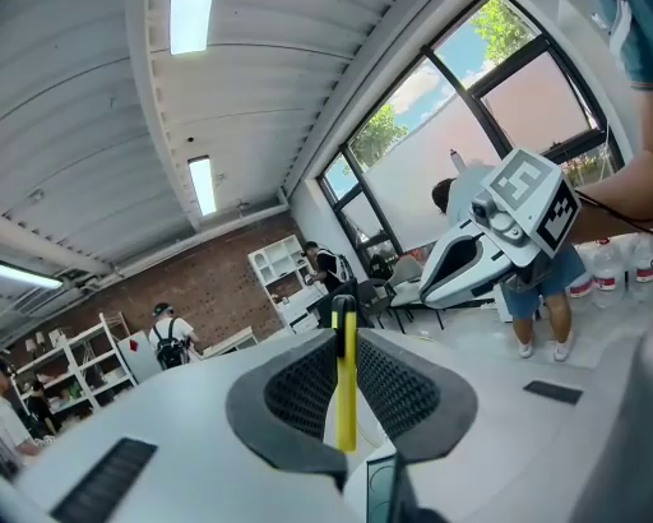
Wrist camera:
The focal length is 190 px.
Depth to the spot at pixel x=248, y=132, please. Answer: 183 cm
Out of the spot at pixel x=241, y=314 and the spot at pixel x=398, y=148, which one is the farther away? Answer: The spot at pixel x=241, y=314
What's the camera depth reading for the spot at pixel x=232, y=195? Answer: 305 cm
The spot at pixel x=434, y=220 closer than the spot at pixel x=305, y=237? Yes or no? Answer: Yes
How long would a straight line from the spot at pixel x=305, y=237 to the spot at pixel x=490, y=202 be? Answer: 416 cm
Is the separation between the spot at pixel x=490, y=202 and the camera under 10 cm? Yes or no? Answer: No
